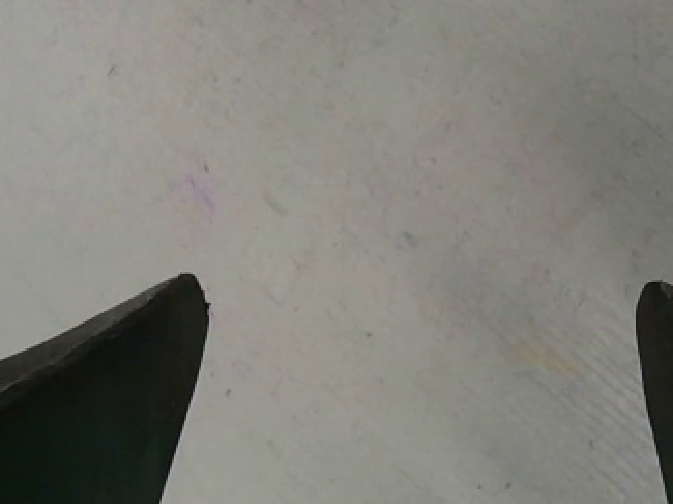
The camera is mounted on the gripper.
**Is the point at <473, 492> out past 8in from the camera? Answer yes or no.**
yes

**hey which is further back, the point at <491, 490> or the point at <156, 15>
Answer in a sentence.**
Comparing the point at <156, 15> and the point at <491, 490>, the more distant object is the point at <156, 15>.

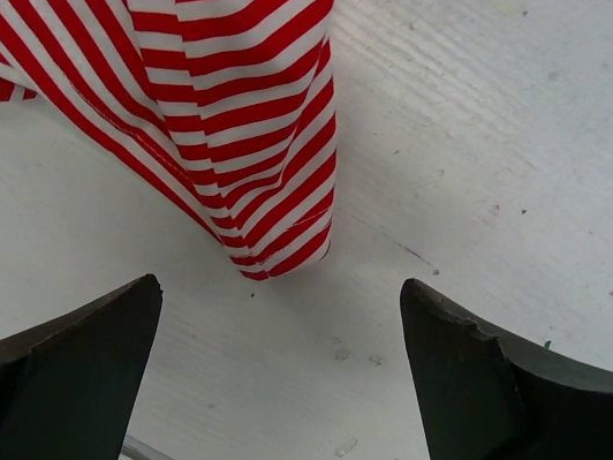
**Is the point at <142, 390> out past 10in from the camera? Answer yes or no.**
no

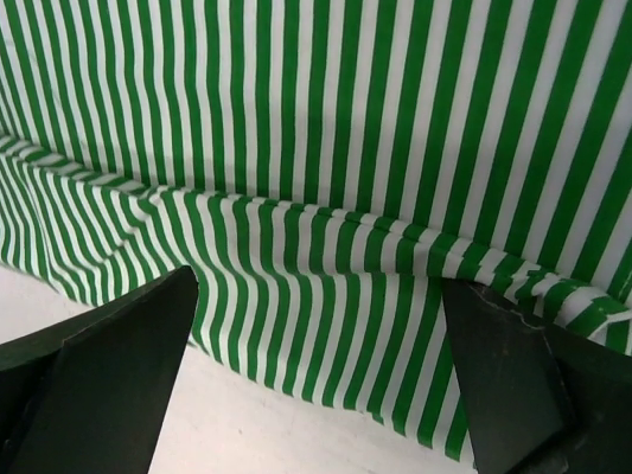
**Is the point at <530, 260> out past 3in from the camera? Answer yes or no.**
yes

